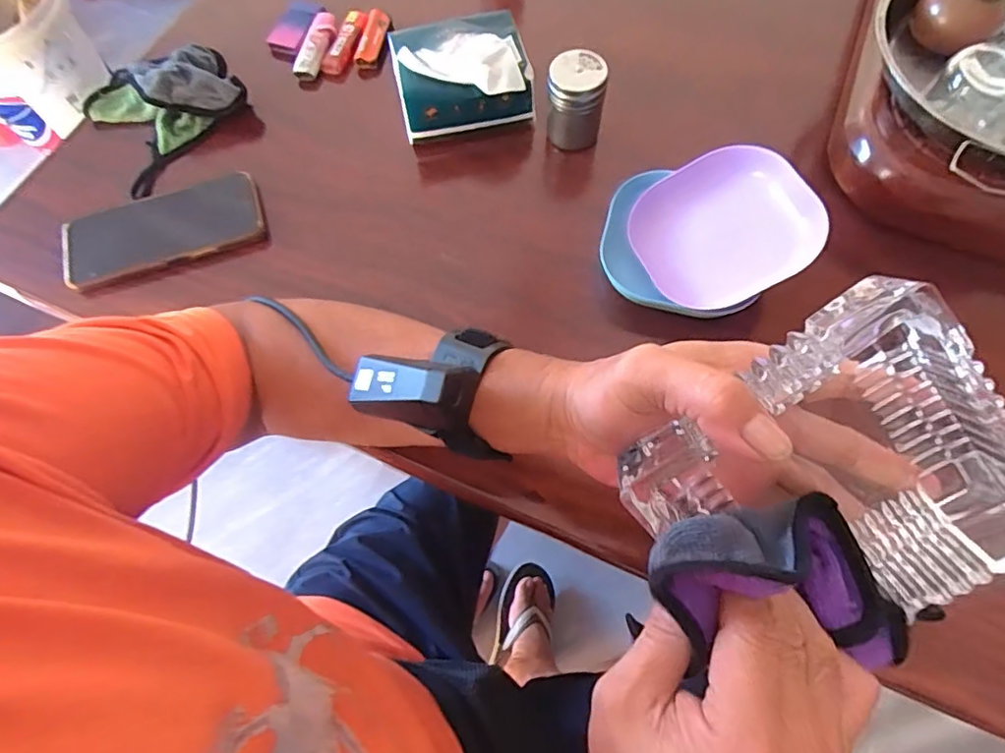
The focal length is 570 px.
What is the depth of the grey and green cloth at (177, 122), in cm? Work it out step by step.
Opposite edges: (130, 195), (245, 87)
Physical span across the line of sight ≈ 15.2 cm
Span in the image = √((245 - 130)² + (195 - 87)²) = 158 px
Depth = focal length · physical span / span in the image = 570 · 15.2 / 158 = 54.8 cm
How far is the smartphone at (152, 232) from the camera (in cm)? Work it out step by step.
Opposite edges: (61, 257), (261, 202)
Physical span across the line of sight ≈ 18.1 cm
Span in the image = √((261 - 61)² + (257 - 202)²) = 207 px
Depth = focal length · physical span / span in the image = 570 · 18.1 / 207 = 49.8 cm
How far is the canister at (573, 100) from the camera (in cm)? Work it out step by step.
Opposite edges: (576, 48), (576, 151)
Physical span across the line of sight ≈ 9.4 cm
Span in the image = 151 - 48 = 103 px
Depth = focal length · physical span / span in the image = 570 · 9.4 / 103 = 52.0 cm
